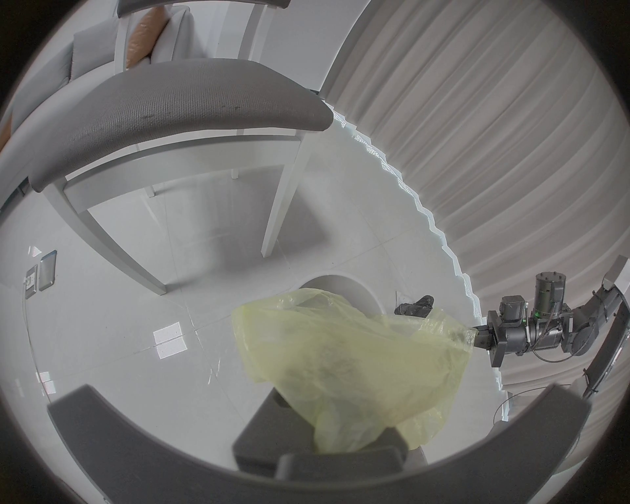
Query: Which is at a greater distance from the camera, the spot at pixel (437, 199) or the spot at pixel (239, 142)?
Result: spot at pixel (437, 199)
Query: Depth reading at the spot at pixel (384, 276)? Measure in millimetres.
Result: 700
Query: How far away from the viewer does the spot at pixel (293, 114) sit? Measure in millimetres.
Result: 152
